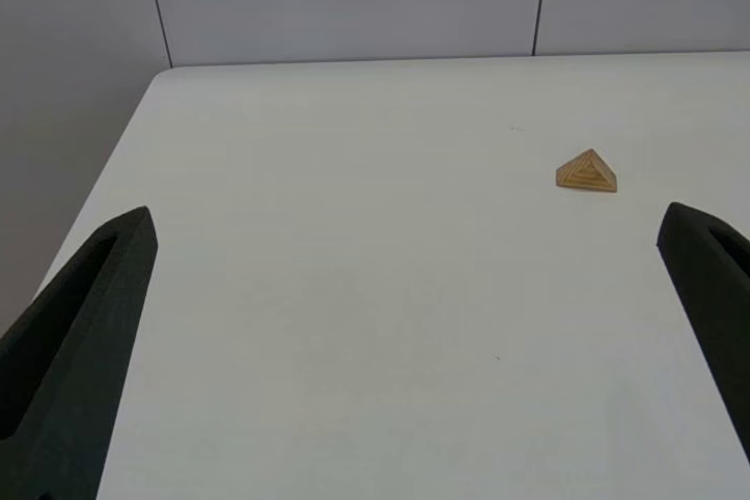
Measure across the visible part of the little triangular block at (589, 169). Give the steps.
True size ≈ 4.2 cm
Edge pixels: (560, 167), (613, 171)
Size in the image = √((613 − 560)² + (171 − 167)²) = 53 px
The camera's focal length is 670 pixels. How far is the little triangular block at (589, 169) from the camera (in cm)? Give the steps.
Depth = focal length × true size ÷ size in the image = 670 × 4.2 ÷ 53 = 53.1 cm
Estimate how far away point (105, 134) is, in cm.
79.4
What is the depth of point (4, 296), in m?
1.010
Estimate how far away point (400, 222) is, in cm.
51.4
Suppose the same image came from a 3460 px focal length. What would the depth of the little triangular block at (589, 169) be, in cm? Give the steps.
Depth = focal length × true size ÷ size in the image = 3460 × 4.2 ÷ 53 = 274.2 cm
